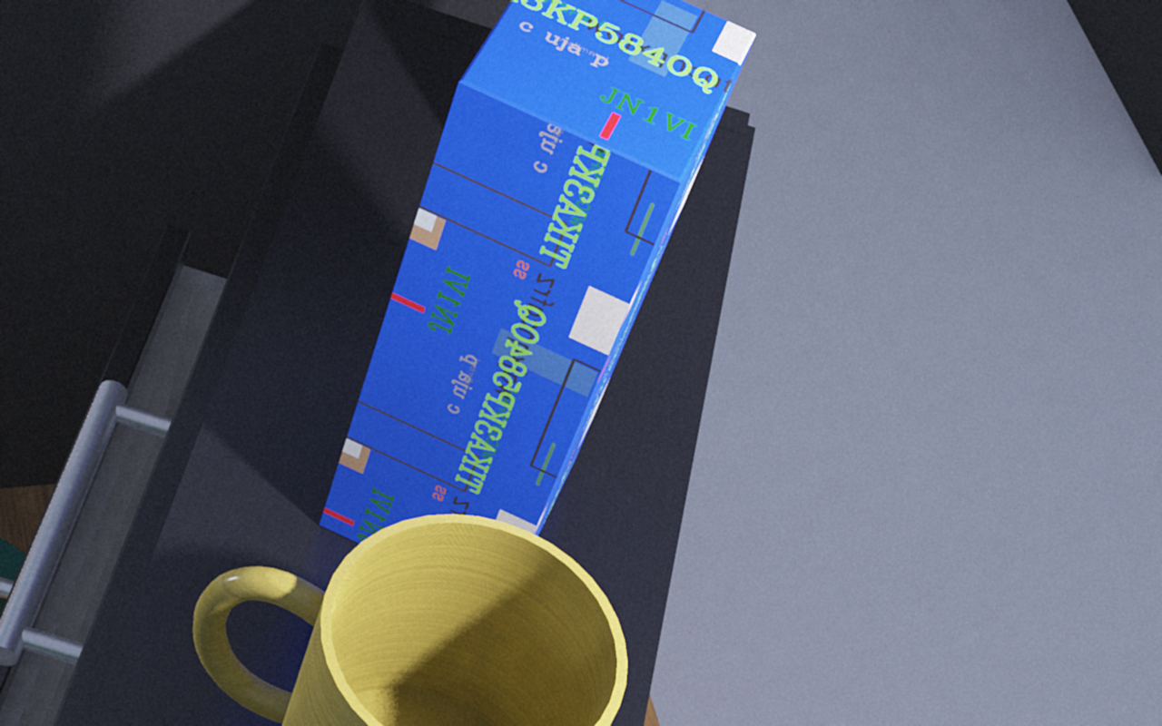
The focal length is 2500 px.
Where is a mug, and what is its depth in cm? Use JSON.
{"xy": [433, 633], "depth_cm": 79.2}
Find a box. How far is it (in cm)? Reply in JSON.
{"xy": [531, 257], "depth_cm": 73.8}
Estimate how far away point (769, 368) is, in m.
2.591
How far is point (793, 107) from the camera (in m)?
2.880
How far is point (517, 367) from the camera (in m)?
0.771
